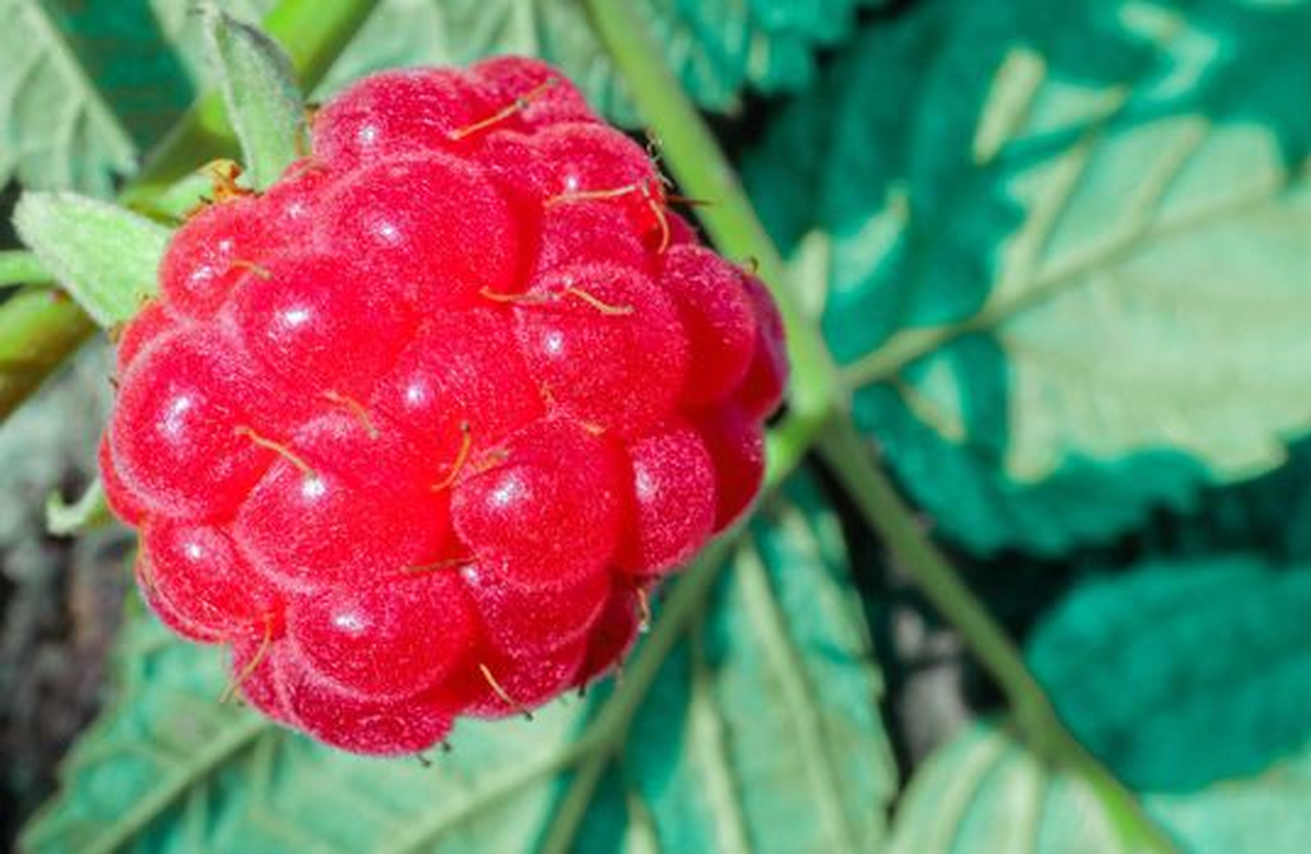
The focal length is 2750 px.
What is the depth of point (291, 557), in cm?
7.2
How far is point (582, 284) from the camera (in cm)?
7.3
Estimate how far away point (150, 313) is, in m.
0.07
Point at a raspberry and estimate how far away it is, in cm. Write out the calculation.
Location: (438, 408)
Endpoints: (233, 686), (643, 150)
Span in pixels = √((643 − 233)² + (686 − 150)²) = 675 px
True span ≈ 1.8 cm
Depth = focal length × true span / span in pixels = 2750 × 1.8 / 675 = 7.3 cm
